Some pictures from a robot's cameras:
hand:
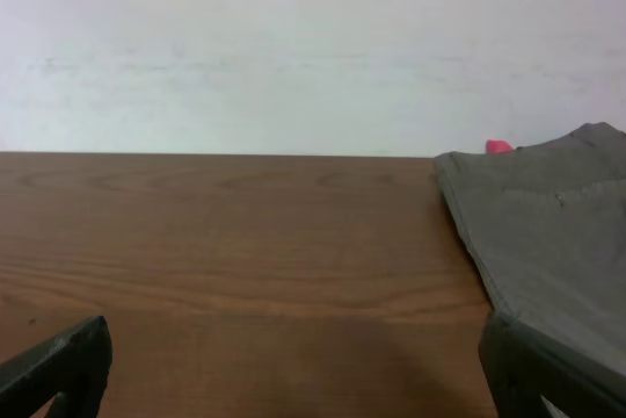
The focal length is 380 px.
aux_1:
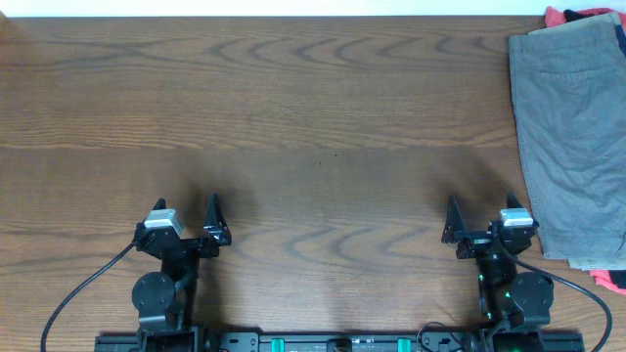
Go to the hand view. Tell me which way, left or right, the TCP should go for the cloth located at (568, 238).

right

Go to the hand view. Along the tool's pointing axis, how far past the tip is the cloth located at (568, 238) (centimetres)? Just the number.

26.7

